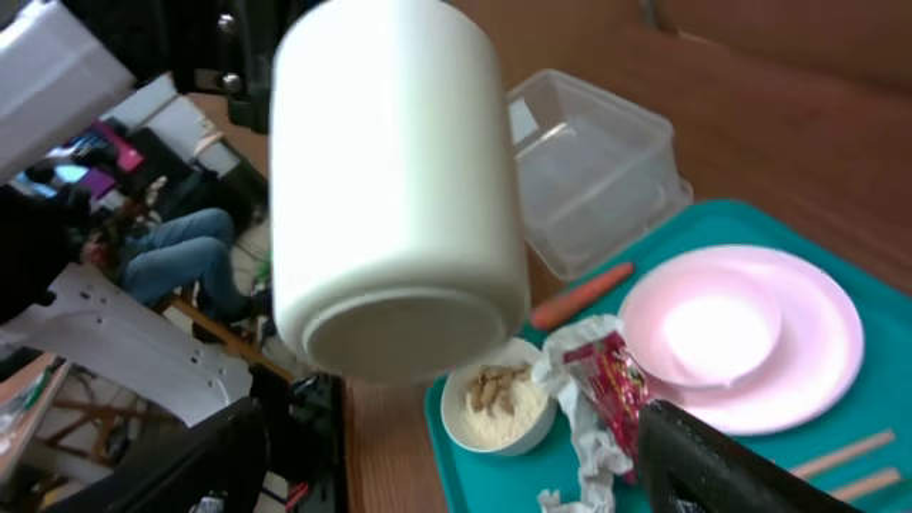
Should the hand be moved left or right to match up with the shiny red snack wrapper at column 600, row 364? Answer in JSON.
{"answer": "right"}
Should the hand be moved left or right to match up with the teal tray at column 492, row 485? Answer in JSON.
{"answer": "right"}
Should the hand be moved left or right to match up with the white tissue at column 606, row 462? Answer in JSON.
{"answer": "right"}
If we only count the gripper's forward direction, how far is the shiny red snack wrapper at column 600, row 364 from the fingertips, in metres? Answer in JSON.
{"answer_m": 0.254}
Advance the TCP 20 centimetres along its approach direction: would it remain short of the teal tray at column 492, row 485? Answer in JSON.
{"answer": true}
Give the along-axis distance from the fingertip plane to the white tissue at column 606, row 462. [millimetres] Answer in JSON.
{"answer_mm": 181}
